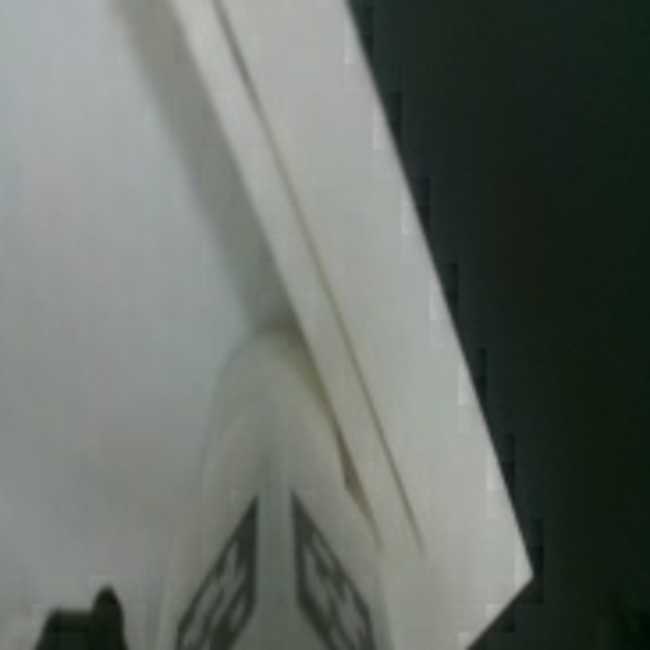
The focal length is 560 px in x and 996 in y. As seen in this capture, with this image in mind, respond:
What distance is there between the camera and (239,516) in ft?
0.282

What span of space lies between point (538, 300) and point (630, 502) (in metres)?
0.049

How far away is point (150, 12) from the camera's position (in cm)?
12.9

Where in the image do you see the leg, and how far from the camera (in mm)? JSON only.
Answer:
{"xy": [385, 325], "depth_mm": 121}

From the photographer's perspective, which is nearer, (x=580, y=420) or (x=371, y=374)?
(x=371, y=374)

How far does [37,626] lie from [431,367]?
0.375ft

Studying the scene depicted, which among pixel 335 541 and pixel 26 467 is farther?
pixel 26 467

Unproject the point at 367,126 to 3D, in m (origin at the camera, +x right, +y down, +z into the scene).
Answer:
(0.009, -0.022, 0.113)

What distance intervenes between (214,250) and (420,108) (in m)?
0.055

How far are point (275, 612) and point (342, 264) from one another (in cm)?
5.4

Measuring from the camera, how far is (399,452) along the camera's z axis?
5.02 inches

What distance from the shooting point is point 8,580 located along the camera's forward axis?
0.493ft

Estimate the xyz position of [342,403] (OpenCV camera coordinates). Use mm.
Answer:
(4, 10, 124)

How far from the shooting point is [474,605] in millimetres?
138

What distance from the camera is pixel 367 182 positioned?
4.53 inches

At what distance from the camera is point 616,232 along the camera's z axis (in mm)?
152

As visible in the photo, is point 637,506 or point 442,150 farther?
point 637,506

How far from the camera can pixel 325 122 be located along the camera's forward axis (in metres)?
0.112
